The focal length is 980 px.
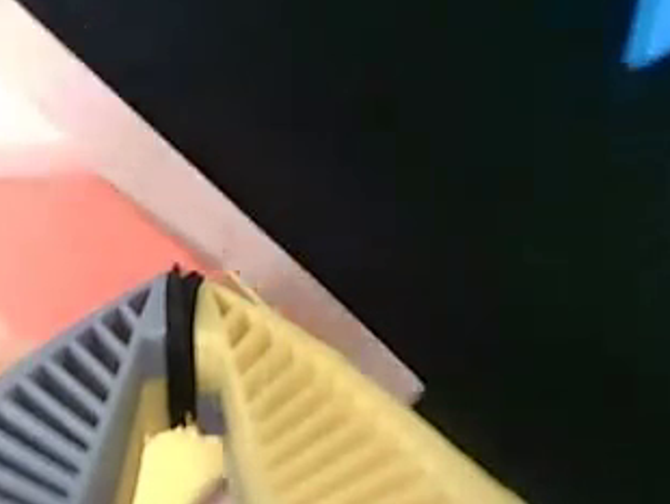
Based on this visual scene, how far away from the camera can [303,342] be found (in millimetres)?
116

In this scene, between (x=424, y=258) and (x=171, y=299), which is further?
(x=424, y=258)

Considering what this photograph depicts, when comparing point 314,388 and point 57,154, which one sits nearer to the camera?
point 314,388

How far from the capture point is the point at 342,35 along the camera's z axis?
0.143 metres

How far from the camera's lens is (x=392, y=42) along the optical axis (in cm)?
14.5

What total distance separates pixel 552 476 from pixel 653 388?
0.066 ft

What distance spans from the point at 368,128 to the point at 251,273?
27mm

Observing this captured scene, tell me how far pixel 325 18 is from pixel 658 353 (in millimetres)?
71

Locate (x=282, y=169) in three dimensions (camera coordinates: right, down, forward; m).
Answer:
(-0.008, -0.012, 0.144)

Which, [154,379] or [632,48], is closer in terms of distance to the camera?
[154,379]

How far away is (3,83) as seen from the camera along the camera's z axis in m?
0.136

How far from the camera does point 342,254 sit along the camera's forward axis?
147 millimetres

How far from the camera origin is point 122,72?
139 mm

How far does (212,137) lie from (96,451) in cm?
5.9

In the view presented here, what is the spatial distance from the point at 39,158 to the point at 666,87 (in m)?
0.094

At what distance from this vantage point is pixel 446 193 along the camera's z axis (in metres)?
0.148

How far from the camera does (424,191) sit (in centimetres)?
14.8

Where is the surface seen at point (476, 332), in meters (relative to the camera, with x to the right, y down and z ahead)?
(0.021, 0.012, 0.151)

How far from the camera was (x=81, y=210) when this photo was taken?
0.449ft

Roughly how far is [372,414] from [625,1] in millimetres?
81

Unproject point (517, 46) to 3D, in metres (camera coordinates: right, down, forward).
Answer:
(0.027, -0.031, 0.148)
